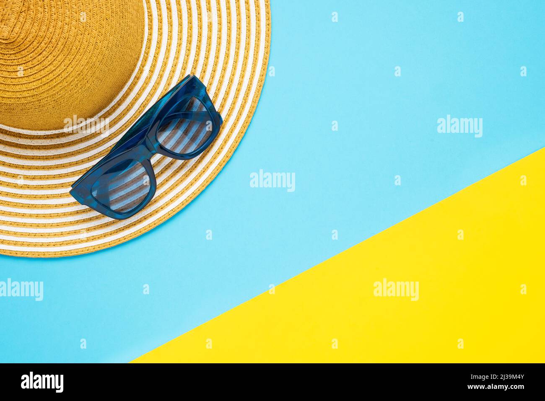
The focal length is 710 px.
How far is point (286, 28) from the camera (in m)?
0.643
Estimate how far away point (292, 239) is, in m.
0.654
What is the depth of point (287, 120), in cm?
65.0
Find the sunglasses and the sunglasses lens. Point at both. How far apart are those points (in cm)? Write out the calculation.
Sunglasses: pixel (146, 140), depth ≈ 59.3 cm
Sunglasses lens: pixel (123, 187), depth ≈ 60.9 cm
Offset across the image ≈ 4.5 cm
Depth offset = 60.9 − 59.3 = 1.6 cm
Total distance = √(offset across the image² + depth offset²) = √(4.5² + 1.6²) = 4.8 cm
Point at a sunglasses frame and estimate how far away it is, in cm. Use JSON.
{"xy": [147, 144], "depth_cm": 59.5}
